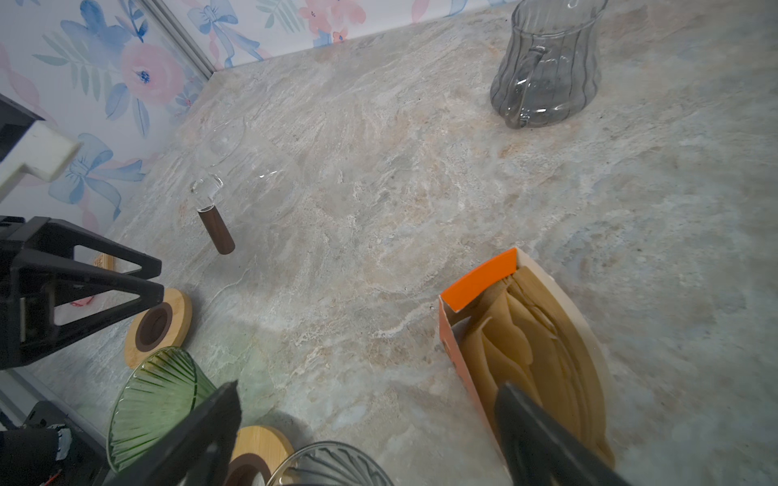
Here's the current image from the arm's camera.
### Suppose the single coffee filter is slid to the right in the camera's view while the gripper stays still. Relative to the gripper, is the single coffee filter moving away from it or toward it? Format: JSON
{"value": "away from it"}

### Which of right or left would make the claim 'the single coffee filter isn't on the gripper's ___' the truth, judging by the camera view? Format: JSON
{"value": "left"}

